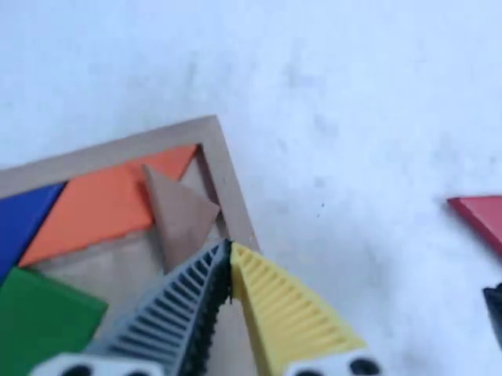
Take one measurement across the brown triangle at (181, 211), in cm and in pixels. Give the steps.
Real size ~ 2.6 cm
Edges: (155, 218), (215, 204)
Size in the image = sqrt((215 - 155)**2 + (218 - 204)**2) = 62 px
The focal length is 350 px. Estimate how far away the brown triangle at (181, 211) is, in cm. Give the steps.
Distance = focal length * real size / size in the image = 350 * 2.6 / 62 = 14.7 cm
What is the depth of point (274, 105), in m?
0.16
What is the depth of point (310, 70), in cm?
16.6
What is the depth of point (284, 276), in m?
0.10
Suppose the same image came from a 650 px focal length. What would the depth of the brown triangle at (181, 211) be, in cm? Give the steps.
Distance = focal length * real size / size in the image = 650 * 2.6 / 62 = 27.3 cm
